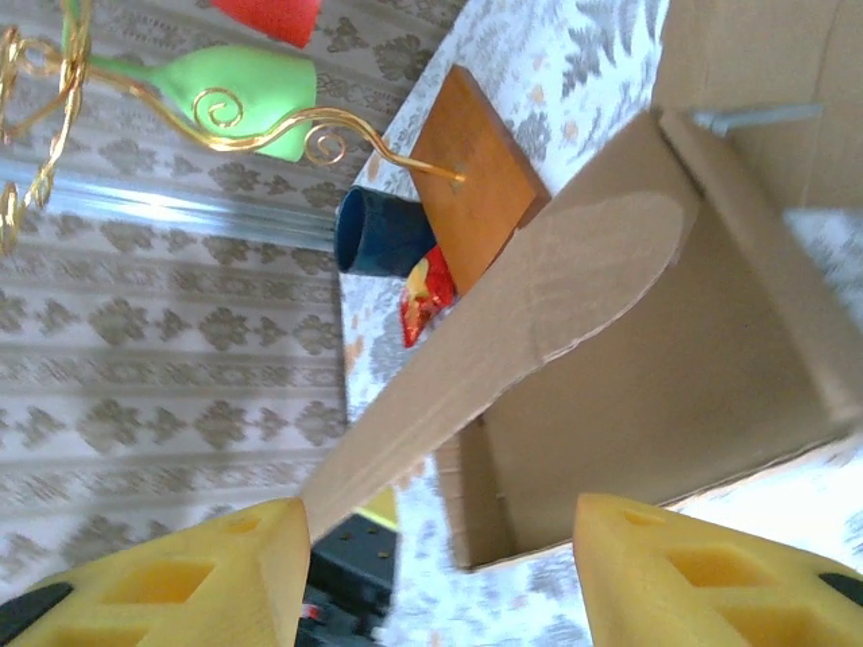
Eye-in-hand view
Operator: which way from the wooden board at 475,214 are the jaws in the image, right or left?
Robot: Left.
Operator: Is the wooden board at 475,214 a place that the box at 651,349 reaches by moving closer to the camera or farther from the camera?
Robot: Farther.
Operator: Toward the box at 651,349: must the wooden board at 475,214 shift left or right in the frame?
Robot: Right.
